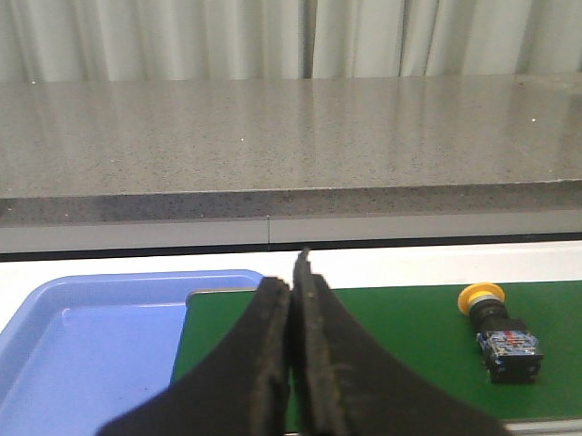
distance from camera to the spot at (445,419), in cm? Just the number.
6.3
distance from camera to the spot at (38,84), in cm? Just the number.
112.2
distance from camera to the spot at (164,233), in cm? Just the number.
61.8
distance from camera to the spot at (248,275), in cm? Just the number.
53.7
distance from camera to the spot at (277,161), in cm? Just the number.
67.3
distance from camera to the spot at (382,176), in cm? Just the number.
61.6
